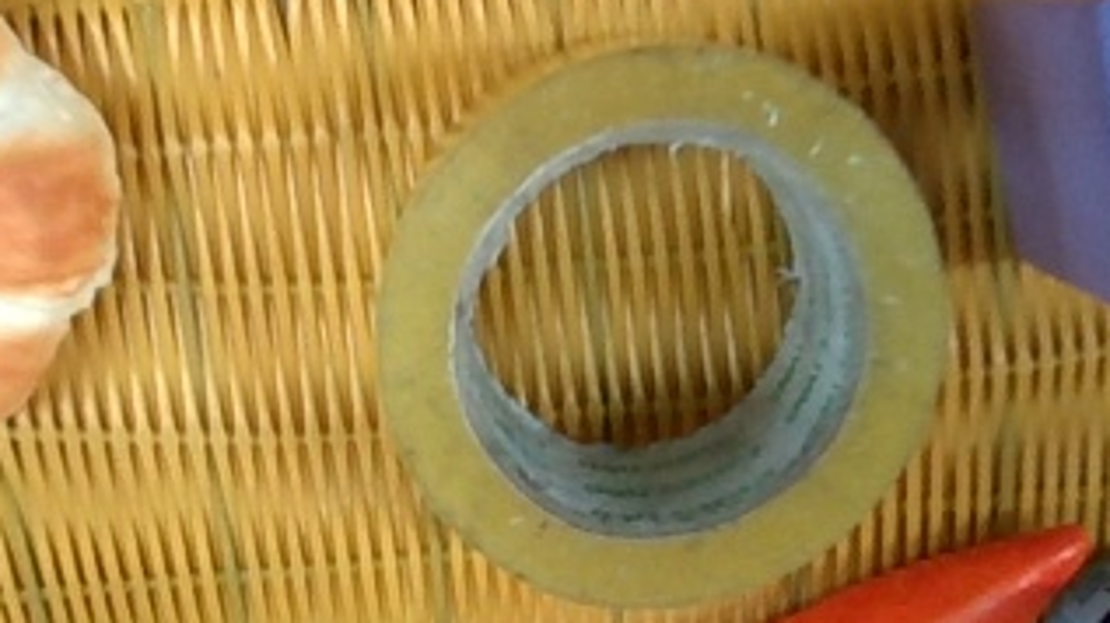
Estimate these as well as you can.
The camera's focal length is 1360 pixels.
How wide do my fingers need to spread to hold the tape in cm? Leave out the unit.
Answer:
10.9
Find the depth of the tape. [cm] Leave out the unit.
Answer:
27.6
